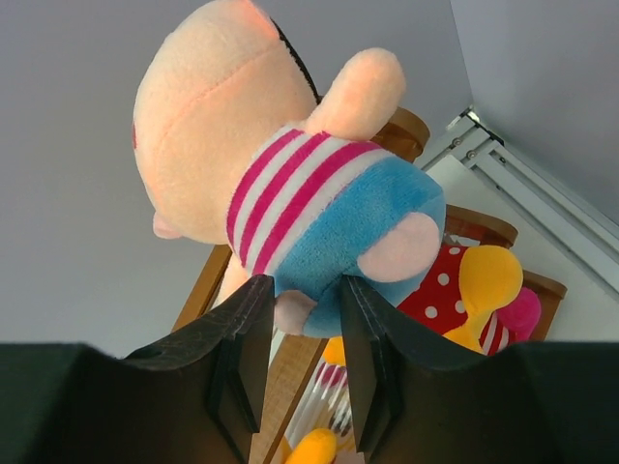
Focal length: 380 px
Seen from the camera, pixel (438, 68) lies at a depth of 45 cm.
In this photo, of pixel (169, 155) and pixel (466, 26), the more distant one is pixel (466, 26).
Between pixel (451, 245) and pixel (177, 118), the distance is 20 cm.
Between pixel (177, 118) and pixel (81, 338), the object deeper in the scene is pixel (81, 338).
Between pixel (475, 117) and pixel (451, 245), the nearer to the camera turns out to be pixel (451, 245).
